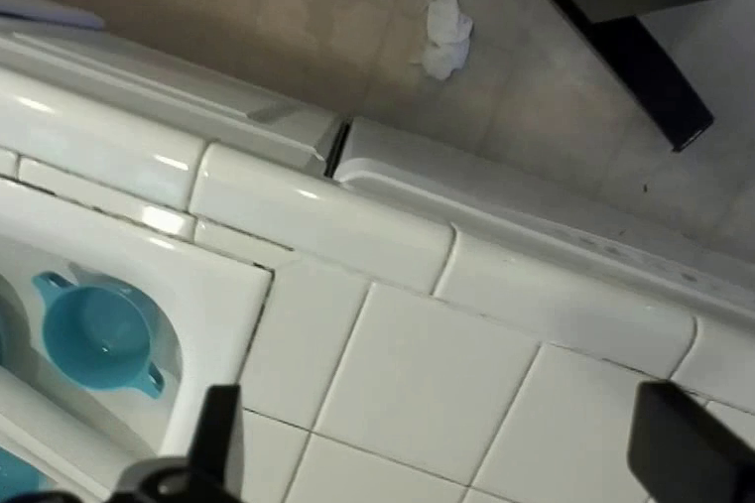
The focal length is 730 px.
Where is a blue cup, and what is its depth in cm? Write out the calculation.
Position in the image: (99, 314)
Opposite edges: (43, 330), (153, 338)
Span in pixels = sqrt((153 - 43)^2 + (338 - 330)^2) = 110 px
Physical span: about 9.5 cm
Distance from the camera = focal length * physical span / span in pixels = 730 * 9.5 / 110 = 63.0 cm
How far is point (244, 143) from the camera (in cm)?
47.6
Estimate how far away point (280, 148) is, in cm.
55.5
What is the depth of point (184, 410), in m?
0.49
